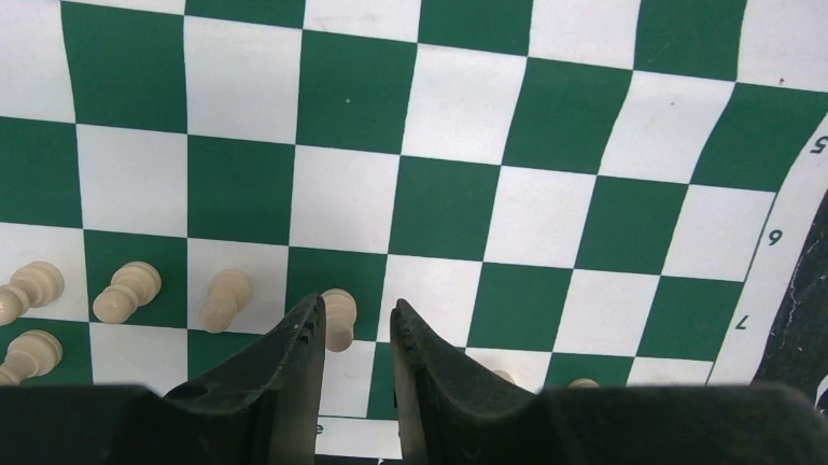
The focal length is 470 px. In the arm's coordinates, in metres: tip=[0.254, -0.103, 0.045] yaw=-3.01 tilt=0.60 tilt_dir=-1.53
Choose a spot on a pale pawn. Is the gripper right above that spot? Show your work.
Pale pawn: at (33, 290)
Where the gripper would land: (351, 277)
Gap right in the image ≈ -0.111 m
Gap up in the image ≈ 0.001 m
Image right, in the arm's axes = (cos(yaw), sin(yaw)) = (cos(-3.01), sin(-3.01)) = (-0.991, -0.131)
Image up, in the arm's axes = (-sin(yaw), cos(yaw)) = (0.131, -0.991)
Move = gap right · image right + gap up · image up = -0.111 · (-0.991, -0.131) + 0.001 · (0.131, -0.991) = (0.110, 0.014) m
New position = tip + move = (0.254, -0.103) + (0.110, 0.014) = (0.364, -0.089) m
Length of the move = √(0.110² + 0.014²) = 0.111 m
Lined up (within 0.02 m)? 0.111 ≥ 0.02, so no
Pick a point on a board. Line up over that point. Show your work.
Board: at (521, 158)
Where the gripper would land: (351, 277)
Gap right in the image ≈ 0.061 m
Gap up in the image ≈ 0.044 m
Image right, in the arm's axes = (cos(yaw), sin(yaw)) = (cos(-3.01), sin(-3.01)) = (-0.991, -0.131)
Image up, in the arm's axes = (-sin(yaw), cos(yaw)) = (0.131, -0.991)
Move = gap right · image right + gap up · image up = 0.061 · (-0.991, -0.131) + 0.044 · (0.131, -0.991) = (-0.055, -0.052) m
New position = tip + move = (0.254, -0.103) + (-0.055, -0.052) = (0.199, -0.155) m
Length of the move = √((-0.055)² + (-0.052)²) = 0.076 m
Lined up to begin with (within 0.02 m)? 0.076 ≥ 0.02, so no
